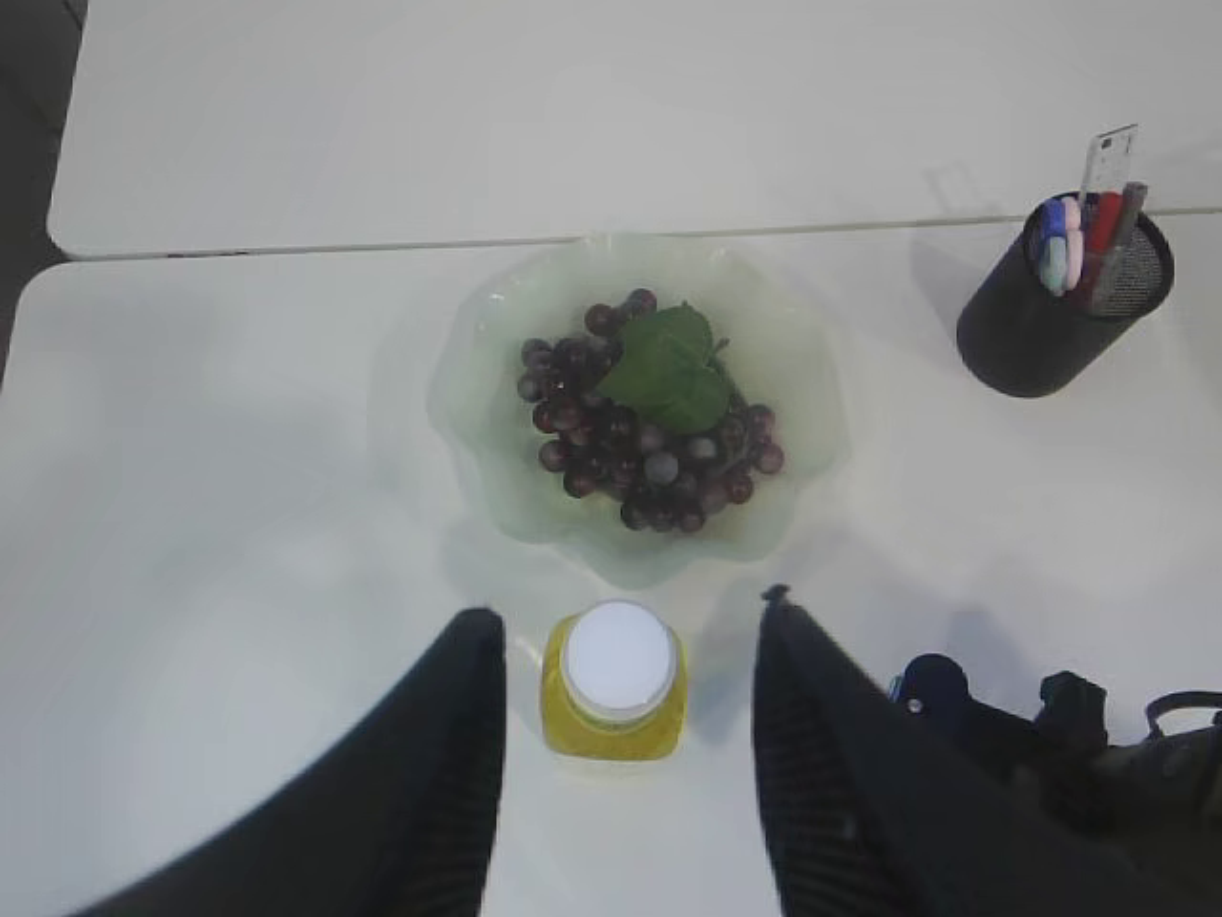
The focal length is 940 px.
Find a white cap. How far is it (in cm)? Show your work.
Location: (615, 660)
Edges: (592, 716), (645, 610)
Size in pixels = √((645 - 592)² + (716 - 610)²) = 119 px
True size ≈ 4.0 cm
Distance = focal length × true size / size in pixels = 940 × 4.0 / 119 = 31.6 cm
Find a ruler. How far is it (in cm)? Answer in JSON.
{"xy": [1112, 155], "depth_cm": 50.8}
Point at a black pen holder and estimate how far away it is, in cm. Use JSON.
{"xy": [1060, 308], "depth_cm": 51.1}
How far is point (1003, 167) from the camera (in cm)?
67.4
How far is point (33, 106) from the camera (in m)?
1.283
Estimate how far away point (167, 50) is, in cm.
69.7
